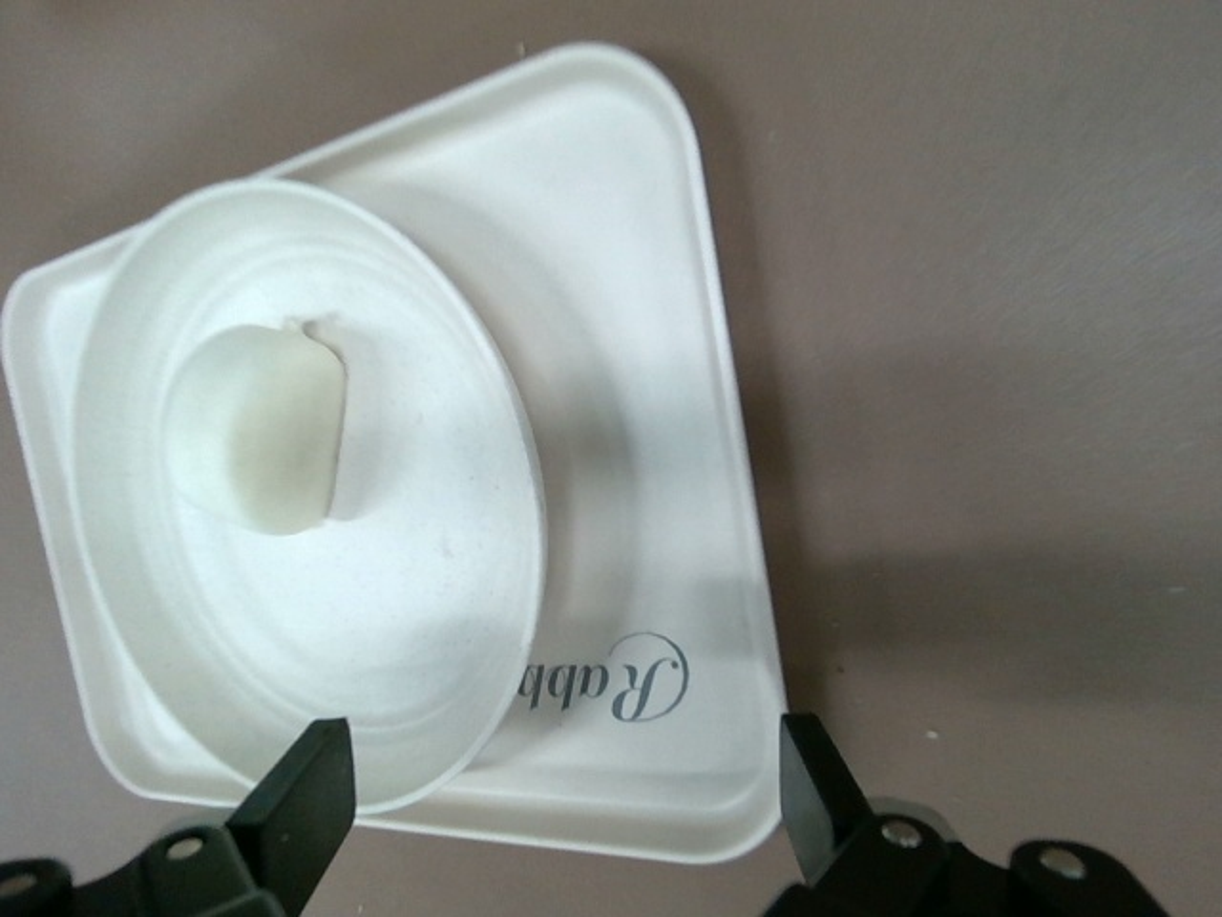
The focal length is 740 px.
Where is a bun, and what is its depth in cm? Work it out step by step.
Position in the image: (268, 430)
Edge pixels: (241, 525), (268, 327)
Apparent size = √((268 − 241)² + (525 − 327)²) = 200 px
True size ≈ 6.1 cm
Depth = focal length × true size / apparent size = 740 × 6.1 / 200 = 22.6 cm
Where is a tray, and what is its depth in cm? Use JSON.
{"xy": [650, 308], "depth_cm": 19.9}
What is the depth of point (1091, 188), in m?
0.157
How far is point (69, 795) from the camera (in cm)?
35.7
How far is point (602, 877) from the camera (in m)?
0.235
